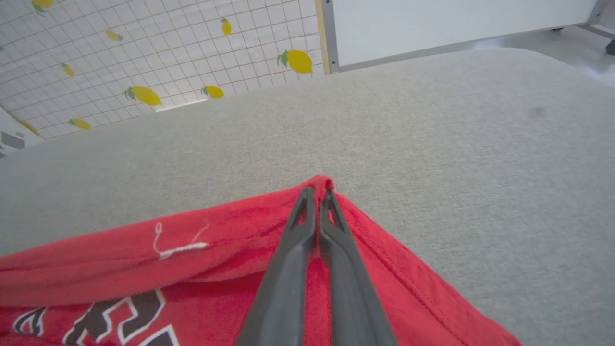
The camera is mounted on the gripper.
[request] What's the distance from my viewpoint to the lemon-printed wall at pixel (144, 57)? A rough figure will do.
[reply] approx. 31 inches
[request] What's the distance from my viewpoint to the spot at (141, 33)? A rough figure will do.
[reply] approx. 29 inches
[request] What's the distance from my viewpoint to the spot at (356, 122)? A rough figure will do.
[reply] approx. 11 inches
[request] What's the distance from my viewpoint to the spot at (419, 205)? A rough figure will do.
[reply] approx. 7 inches
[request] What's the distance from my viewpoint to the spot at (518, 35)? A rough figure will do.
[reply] approx. 40 inches
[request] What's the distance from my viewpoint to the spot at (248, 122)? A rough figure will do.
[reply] approx. 12 inches
